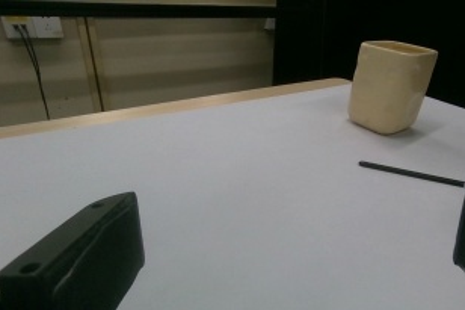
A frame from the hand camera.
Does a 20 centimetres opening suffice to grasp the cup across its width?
Yes
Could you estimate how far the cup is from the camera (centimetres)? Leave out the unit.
40.6
